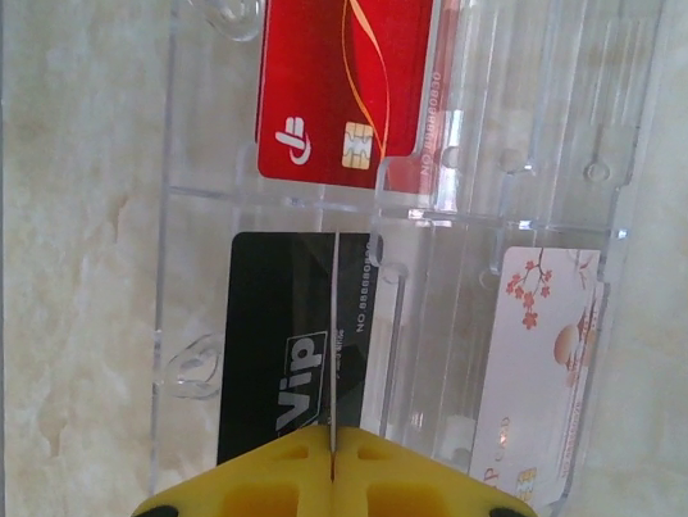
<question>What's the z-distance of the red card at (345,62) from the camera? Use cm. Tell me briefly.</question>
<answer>The red card at (345,62) is at a depth of 12 centimetres.</answer>
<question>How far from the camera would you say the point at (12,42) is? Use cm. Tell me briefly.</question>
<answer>The point at (12,42) sits 31 centimetres from the camera.</answer>
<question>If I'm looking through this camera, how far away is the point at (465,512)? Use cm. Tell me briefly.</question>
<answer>From where the picture was taken, the point at (465,512) is about 6 centimetres away.</answer>
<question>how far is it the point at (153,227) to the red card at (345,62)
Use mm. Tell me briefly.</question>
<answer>The Euclidean distance from the point at (153,227) to the red card at (345,62) measures 176 millimetres.</answer>
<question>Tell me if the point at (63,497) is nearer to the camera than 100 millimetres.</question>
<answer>no</answer>
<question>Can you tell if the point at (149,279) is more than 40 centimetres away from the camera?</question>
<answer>no</answer>
